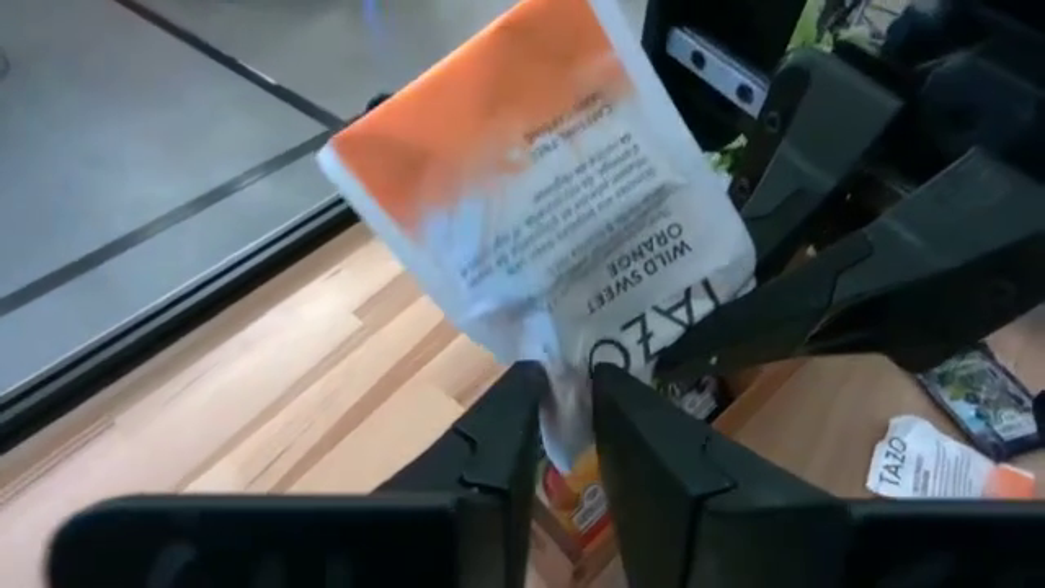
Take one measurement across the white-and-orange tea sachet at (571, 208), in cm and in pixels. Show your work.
True span ~ 6.3 cm
Edges: (443, 310), (682, 121)
Span in pixels = sqrt((682 - 443)**2 + (310 - 121)**2) = 305 px
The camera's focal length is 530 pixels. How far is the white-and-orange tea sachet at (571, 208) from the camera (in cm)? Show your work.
Depth = focal length * true span / span in pixels = 530 * 6.3 / 305 = 10.9 cm
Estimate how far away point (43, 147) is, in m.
1.90
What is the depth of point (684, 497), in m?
0.06
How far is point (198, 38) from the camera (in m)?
2.52
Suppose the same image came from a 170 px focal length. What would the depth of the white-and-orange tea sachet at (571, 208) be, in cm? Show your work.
Depth = focal length * true span / span in pixels = 170 * 6.3 / 305 = 3.5 cm
